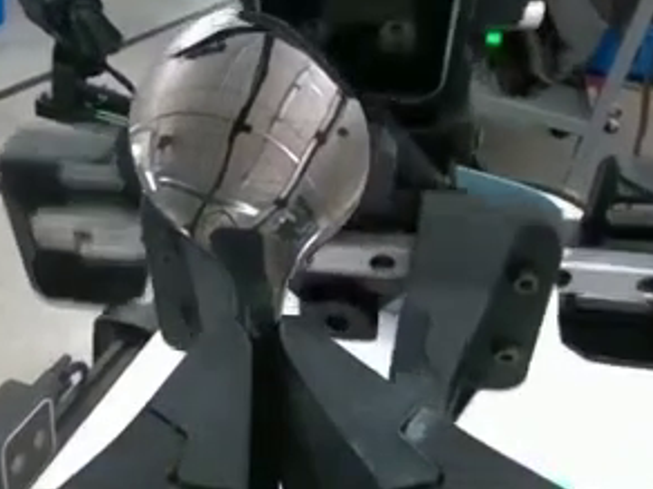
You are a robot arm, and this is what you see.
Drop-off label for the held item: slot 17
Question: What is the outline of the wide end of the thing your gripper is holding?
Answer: Rounded, roughly oval

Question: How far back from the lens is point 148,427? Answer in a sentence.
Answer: From where the picture was taken, point 148,427 is about 68 millimetres away.

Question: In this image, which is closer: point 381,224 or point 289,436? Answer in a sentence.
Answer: Of point 381,224 and point 289,436, the shallower in depth is point 289,436.

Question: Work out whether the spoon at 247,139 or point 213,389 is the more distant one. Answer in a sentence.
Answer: Of the spoon at 247,139 and point 213,389, the more distant from the viewpoint is the spoon at 247,139.

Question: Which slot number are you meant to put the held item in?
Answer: Slot 17

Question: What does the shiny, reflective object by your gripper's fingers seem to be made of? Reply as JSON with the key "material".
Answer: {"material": "metal"}

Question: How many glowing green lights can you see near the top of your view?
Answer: Just one

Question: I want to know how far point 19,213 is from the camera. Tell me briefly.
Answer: The distance from the camera to point 19,213 is 195 millimetres.

